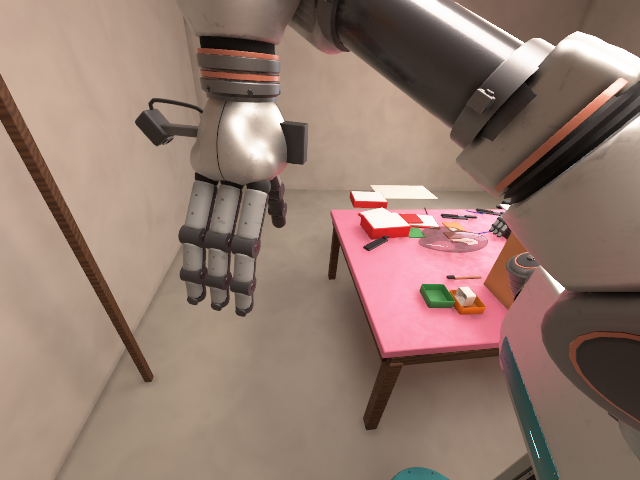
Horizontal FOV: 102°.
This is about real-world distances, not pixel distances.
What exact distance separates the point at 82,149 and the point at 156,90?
49.74 inches

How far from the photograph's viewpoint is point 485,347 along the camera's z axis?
119.7 cm

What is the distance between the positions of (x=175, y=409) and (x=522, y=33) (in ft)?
19.053

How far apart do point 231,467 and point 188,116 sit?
3.498m

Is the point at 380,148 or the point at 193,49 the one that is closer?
the point at 193,49

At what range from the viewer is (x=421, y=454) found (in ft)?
4.701

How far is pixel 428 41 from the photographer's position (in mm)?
141

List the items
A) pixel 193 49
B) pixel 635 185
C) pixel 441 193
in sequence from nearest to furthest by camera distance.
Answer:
pixel 635 185 < pixel 193 49 < pixel 441 193

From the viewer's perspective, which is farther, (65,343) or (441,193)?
(441,193)

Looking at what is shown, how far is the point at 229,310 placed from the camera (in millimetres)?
2182

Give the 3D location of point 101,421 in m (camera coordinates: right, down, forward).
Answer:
(-1.229, 1.021, 1.463)

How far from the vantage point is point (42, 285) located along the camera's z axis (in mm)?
1209

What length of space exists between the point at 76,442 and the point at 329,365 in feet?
4.733

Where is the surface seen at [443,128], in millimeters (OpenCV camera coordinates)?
(2022, -1825, 4257)

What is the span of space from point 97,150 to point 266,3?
1998mm

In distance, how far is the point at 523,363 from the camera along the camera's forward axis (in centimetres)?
51.4

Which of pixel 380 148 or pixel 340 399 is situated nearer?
pixel 340 399

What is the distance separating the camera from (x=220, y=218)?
20.5 centimetres

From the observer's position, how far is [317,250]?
299.8 cm

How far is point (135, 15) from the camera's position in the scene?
6.737 ft

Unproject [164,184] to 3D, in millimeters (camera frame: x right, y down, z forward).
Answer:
(-1503, -536, 2514)

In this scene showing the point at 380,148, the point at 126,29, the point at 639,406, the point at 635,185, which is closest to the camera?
the point at 635,185

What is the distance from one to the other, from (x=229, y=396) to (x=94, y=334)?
87.9 cm
